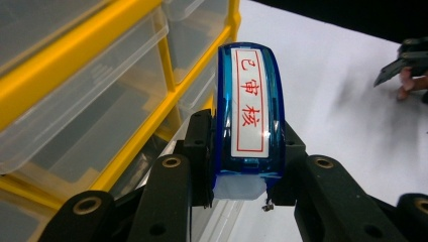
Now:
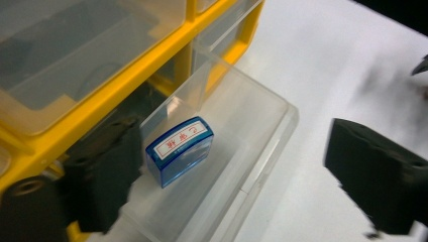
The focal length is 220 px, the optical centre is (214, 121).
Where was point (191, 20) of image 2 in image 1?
[172, 90]
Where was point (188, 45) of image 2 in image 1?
[174, 107]
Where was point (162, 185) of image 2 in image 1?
hidden
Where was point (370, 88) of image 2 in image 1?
[346, 99]
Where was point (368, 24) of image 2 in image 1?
[338, 40]
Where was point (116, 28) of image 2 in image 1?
[119, 119]
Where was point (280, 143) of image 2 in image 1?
hidden
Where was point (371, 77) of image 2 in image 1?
[346, 89]
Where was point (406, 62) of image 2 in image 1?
[376, 69]
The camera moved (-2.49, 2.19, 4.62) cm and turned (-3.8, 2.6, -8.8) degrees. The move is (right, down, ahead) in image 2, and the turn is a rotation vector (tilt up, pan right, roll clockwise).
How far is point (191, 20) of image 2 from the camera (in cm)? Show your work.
Same point in image 1: (172, 90)
Lens distortion: small
Corrected for the turn = (172, 90) rotated by (3.8, -2.6, 8.8) degrees = (168, 68)
Parallax in y = 68 − 20 = 48 px
Pixels from centre = 68 − 121 = -53 px
Depth = (focal length × move down − pixels from centre × move ahead) ÷ parallax = (220 × 2.19 − (-53) × 4.62) ÷ 48 = (481.8 − (-244.86)) ÷ 48 = 726.66 ÷ 48 = 15.1 cm
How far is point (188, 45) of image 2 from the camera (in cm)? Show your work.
Same point in image 1: (174, 107)
Lens distortion: small
Corrected for the turn = (174, 107) rotated by (3.8, -2.6, 8.8) degrees = (167, 85)
Parallax in y = 85 − 45 = 40 px
Pixels from centre = 85 − 121 = -36 px
Depth = (focal length × move down − pixels from centre × move ahead) ÷ parallax = (220 × 2.19 − (-36) × 4.62) ÷ 40 = (481.8 − (-166.32)) ÷ 40 = 648.12 ÷ 40 = 16.2 cm
